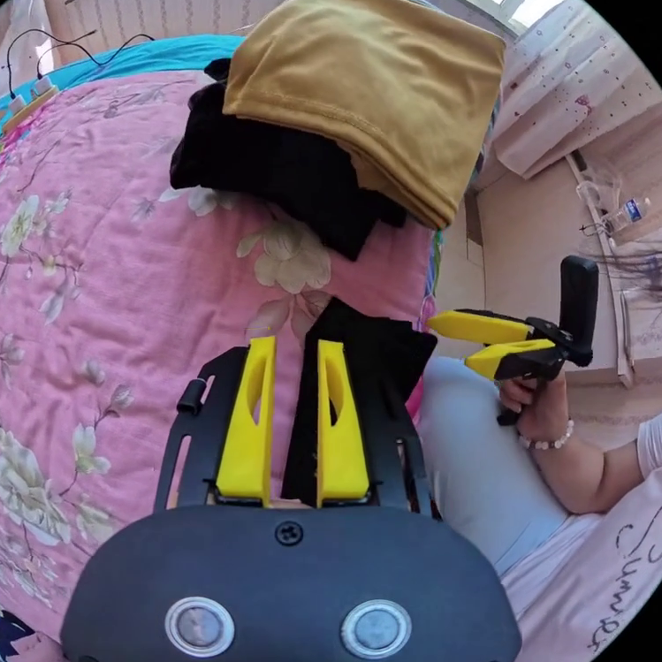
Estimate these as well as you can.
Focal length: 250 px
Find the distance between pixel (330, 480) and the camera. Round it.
~0.06 m
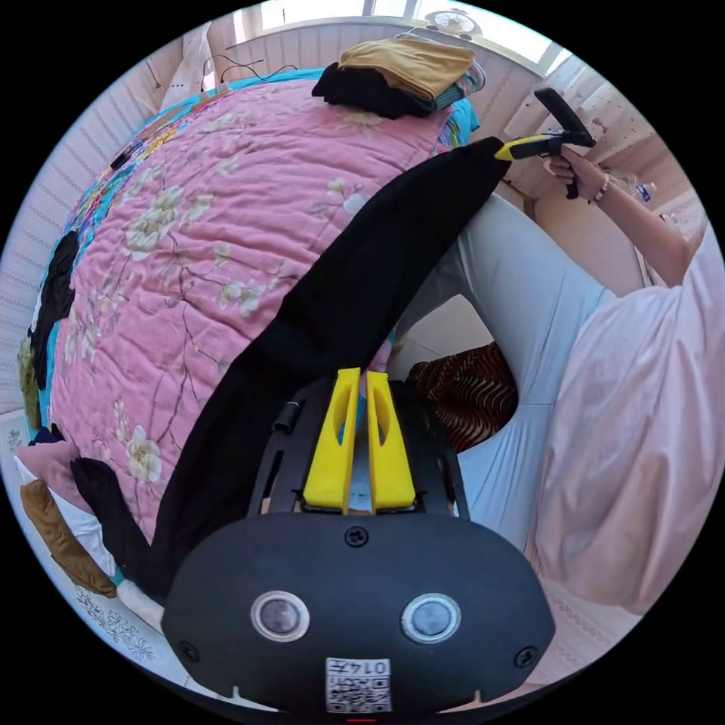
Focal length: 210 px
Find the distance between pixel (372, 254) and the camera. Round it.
~0.16 m
